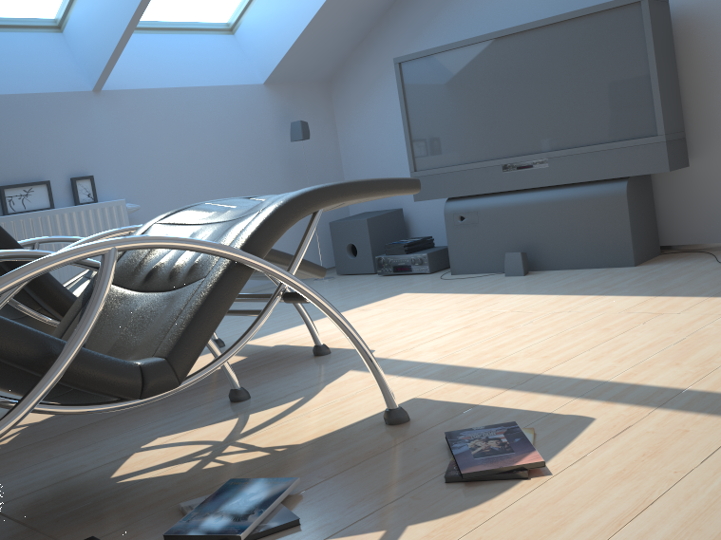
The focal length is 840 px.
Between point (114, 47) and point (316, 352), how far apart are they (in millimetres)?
2542

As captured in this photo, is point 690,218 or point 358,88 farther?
point 358,88

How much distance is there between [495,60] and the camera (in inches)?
197

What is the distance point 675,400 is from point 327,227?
453 centimetres

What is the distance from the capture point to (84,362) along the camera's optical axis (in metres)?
1.84

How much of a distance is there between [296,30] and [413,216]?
63.3 inches

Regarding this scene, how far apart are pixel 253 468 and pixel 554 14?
392cm

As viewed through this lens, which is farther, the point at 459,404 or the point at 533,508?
the point at 459,404

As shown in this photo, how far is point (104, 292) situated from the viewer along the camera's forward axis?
5.96 ft

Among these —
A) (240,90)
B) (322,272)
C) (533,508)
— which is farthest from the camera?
(240,90)

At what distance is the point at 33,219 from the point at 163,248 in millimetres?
3243

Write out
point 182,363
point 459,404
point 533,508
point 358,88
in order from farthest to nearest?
point 358,88 → point 459,404 → point 182,363 → point 533,508

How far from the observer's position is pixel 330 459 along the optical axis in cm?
223

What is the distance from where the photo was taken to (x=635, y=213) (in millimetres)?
4683

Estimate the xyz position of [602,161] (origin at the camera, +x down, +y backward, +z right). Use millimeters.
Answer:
(-604, -4687, 1348)

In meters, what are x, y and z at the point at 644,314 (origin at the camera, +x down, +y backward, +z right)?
(0.18, -3.41, 1.14)

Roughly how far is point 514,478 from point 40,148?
13.1ft

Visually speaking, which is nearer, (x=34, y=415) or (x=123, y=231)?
(x=123, y=231)

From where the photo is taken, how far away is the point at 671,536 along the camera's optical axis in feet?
5.06

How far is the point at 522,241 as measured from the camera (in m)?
5.06

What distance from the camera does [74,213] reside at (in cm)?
501

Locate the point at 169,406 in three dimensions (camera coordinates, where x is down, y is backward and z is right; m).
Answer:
(0.49, -3.07, -0.69)

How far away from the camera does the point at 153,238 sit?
1.91 metres
